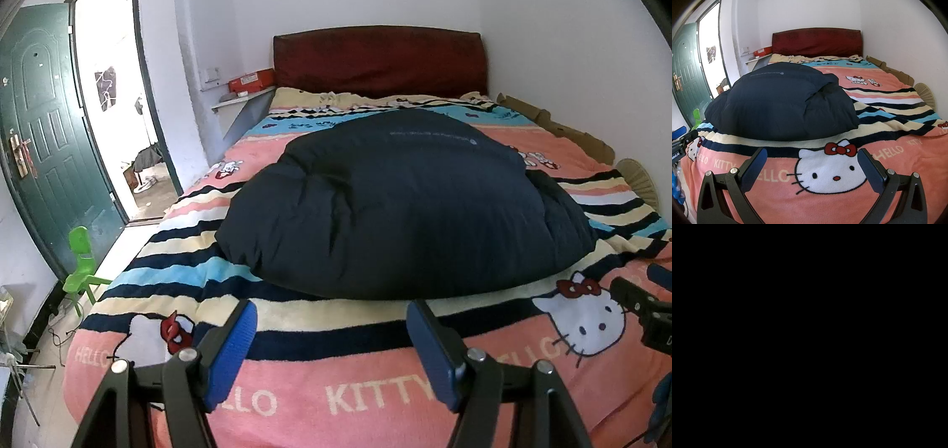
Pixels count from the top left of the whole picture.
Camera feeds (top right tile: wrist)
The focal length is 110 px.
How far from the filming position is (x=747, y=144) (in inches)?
10.68

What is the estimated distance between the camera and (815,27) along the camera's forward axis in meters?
1.250

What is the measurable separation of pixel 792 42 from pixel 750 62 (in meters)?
0.720

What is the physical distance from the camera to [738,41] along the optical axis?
2.964ft

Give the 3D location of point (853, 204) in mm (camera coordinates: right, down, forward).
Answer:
(72, 153, 132)

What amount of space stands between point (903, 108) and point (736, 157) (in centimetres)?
69.1

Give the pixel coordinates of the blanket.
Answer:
(902, 158)

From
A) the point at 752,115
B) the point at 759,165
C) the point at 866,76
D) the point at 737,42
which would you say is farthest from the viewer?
the point at 737,42

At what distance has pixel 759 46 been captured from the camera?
142.4cm

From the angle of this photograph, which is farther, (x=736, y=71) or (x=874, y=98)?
(x=736, y=71)

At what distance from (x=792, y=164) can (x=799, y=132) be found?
77 millimetres

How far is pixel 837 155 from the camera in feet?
0.773

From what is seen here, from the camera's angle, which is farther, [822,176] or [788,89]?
[788,89]

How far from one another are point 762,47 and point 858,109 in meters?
2.007

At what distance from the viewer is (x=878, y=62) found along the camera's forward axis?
3.285ft

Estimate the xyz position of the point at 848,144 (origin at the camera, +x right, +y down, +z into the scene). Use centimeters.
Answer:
(9.0, 6.7, 25.7)

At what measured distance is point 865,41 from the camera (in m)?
1.200

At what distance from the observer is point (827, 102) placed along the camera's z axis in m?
0.258
